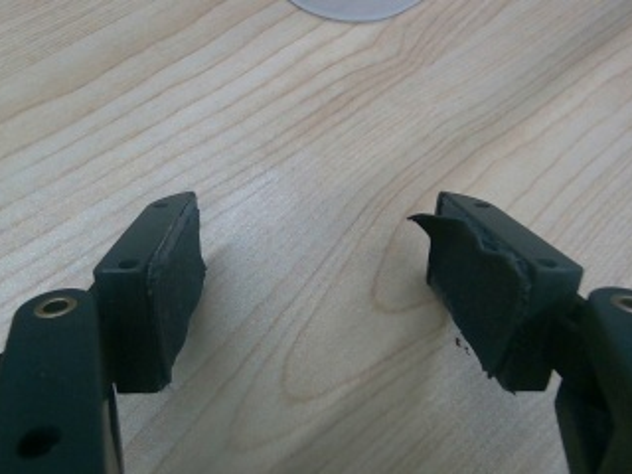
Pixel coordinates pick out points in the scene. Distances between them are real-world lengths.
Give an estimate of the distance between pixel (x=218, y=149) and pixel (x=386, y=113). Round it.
2 inches
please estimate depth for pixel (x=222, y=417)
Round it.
4 inches
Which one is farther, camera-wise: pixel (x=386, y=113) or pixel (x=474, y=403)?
Pixel (x=386, y=113)
